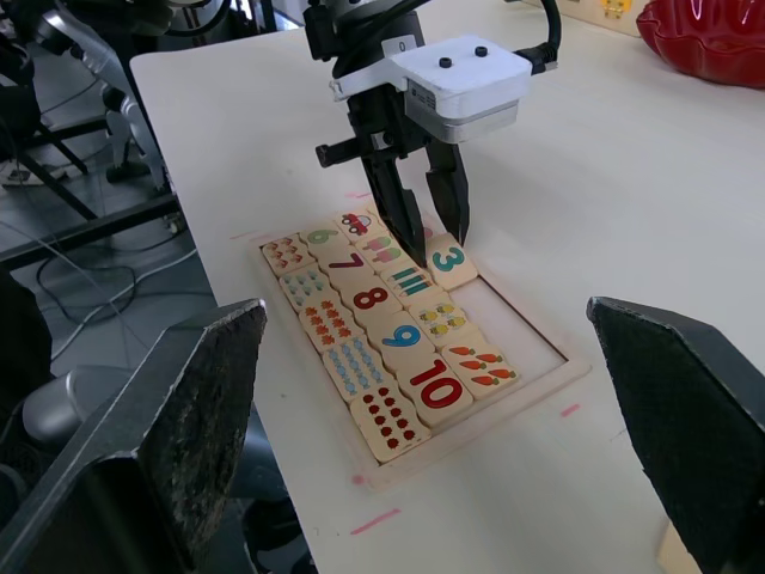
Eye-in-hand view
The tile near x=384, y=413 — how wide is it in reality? 2.8 centimeters
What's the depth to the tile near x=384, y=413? 22.8 centimeters
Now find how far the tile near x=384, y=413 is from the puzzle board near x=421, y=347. 4.4 centimeters
